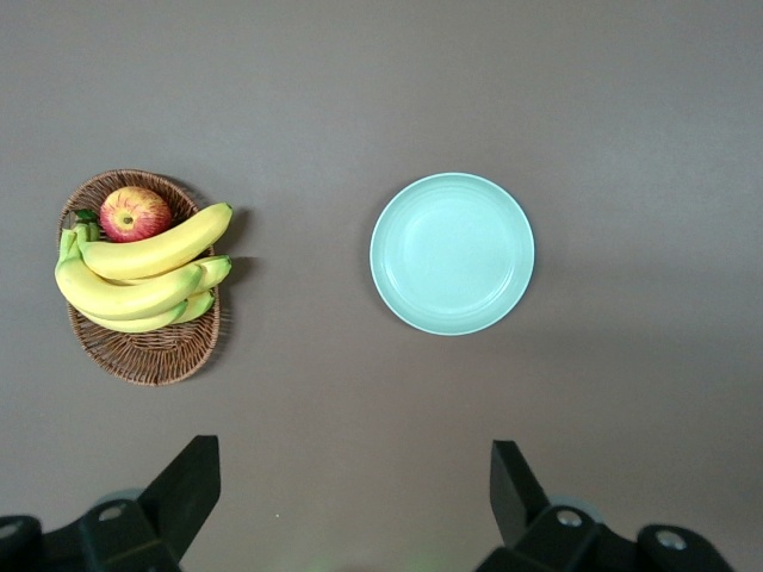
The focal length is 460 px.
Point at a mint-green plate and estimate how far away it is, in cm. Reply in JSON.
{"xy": [451, 241], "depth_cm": 57.8}
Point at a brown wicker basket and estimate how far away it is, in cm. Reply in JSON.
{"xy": [165, 356], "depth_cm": 62.3}
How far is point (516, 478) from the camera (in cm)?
12.3
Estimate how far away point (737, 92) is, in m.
0.530
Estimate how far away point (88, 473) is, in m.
0.681
